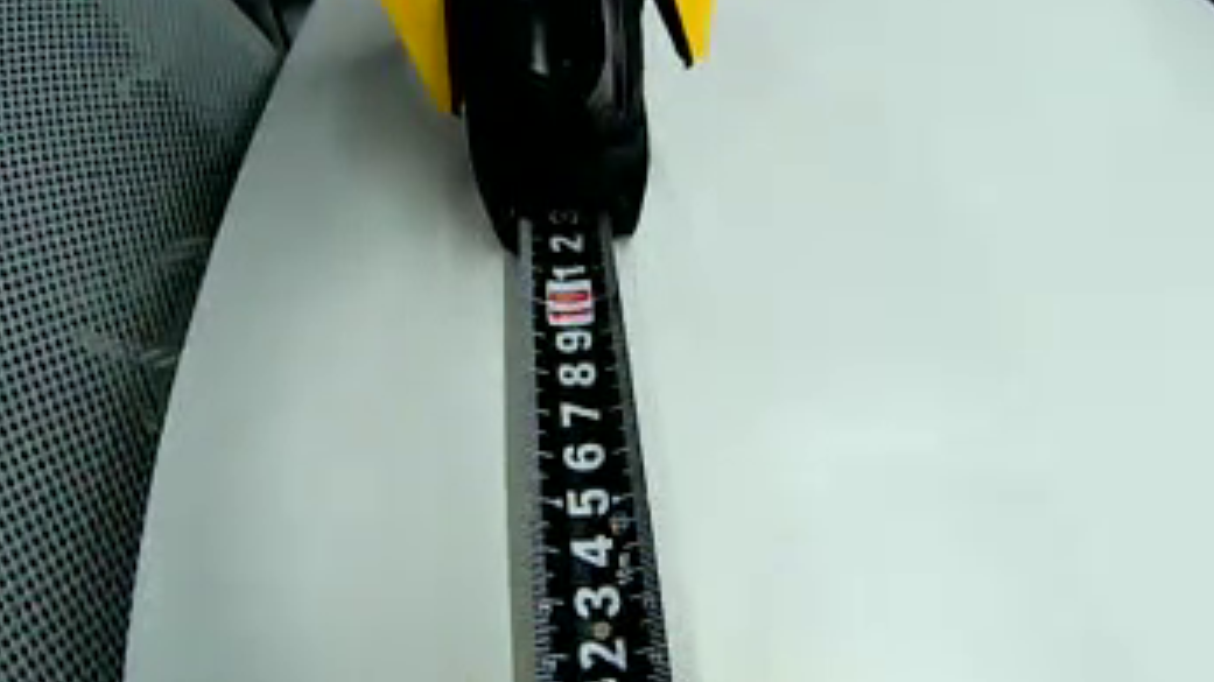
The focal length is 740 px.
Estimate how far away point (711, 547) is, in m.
0.14
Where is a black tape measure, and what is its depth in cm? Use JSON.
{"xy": [593, 575], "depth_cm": 13.1}
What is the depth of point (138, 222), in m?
0.20
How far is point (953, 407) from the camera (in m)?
0.16
